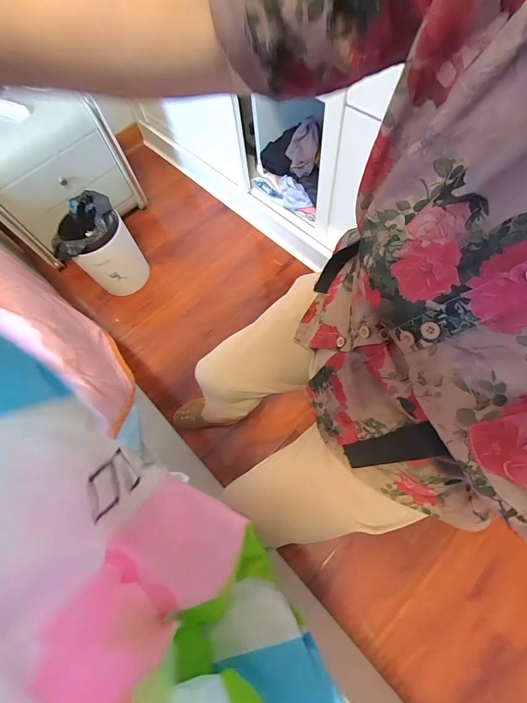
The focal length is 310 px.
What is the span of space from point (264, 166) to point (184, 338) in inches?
27.63

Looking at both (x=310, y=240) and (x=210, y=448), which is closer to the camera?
(x=210, y=448)

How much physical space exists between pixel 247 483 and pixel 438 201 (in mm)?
431

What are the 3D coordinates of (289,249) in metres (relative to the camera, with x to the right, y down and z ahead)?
(0.101, -0.401, 1.208)

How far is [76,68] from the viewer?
0.213 metres

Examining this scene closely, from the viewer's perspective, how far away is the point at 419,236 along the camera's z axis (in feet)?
0.662

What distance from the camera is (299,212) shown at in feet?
3.681

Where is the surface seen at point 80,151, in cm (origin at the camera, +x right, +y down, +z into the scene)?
(-63.6, -69.4, 107.0)

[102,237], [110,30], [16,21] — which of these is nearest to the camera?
[16,21]

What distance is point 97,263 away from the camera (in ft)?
3.449

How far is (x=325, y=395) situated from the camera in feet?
1.417

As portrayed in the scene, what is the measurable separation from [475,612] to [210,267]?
4.308ft

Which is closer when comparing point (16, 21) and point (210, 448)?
point (16, 21)

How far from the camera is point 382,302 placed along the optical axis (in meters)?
0.247

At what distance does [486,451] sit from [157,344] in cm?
109.1

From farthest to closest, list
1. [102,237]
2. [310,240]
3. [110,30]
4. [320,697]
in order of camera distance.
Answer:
1. [310,240]
2. [102,237]
3. [320,697]
4. [110,30]

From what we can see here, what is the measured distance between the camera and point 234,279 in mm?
1204

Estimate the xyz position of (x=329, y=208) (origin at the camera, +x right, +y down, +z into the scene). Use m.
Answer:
(0.216, -0.471, 1.013)

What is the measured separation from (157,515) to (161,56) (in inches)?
18.24

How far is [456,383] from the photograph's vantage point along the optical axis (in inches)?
8.47

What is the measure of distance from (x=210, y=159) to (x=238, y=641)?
144.1 centimetres

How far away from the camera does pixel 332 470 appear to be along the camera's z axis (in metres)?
0.419

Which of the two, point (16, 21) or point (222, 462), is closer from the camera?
point (16, 21)
